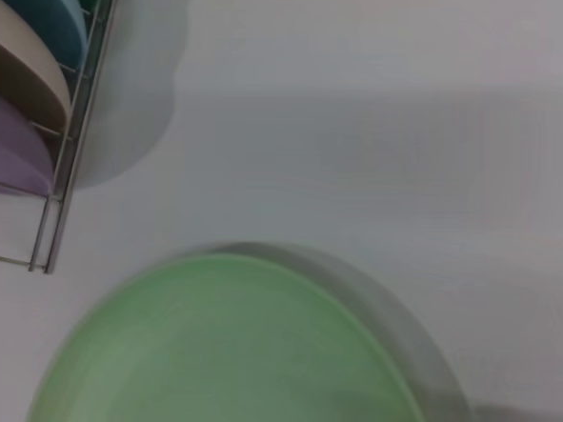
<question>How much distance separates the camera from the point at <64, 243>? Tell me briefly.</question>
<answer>Looks like 12.4 inches.</answer>
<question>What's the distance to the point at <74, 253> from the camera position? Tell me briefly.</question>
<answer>I'd estimate 12.2 inches.</answer>
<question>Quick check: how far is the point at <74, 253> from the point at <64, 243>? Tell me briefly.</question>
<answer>I'd say 0.4 inches.</answer>
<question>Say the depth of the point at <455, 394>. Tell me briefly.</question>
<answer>The point at <455, 394> sits about 7.9 inches away.</answer>
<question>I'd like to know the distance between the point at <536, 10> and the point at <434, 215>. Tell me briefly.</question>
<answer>I get 3.4 inches.</answer>
